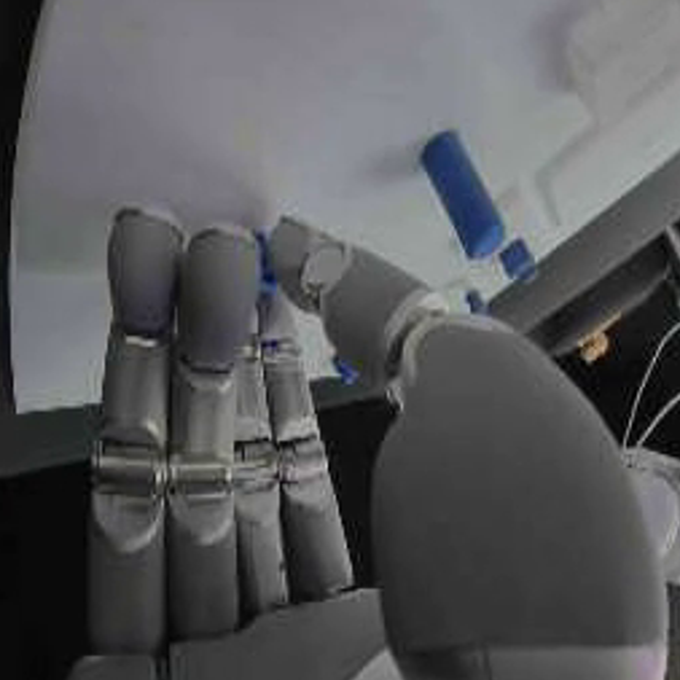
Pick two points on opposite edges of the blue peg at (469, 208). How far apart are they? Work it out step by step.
Physical size ~ 4.3 cm
Edges: (432, 134), (494, 257)
Size in pixels = sqrt((494 - 432)**2 + (257 - 134)**2) = 138 px
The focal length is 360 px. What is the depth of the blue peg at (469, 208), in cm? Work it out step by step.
Distance from the camera = focal length * physical size / size in pixels = 360 * 4.3 / 138 = 11.2 cm
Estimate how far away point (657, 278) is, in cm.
104.7
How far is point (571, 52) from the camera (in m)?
0.109
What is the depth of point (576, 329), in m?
1.264
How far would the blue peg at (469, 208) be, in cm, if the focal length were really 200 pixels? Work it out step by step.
Distance from the camera = focal length * physical size / size in pixels = 200 * 4.3 / 138 = 6.2 cm
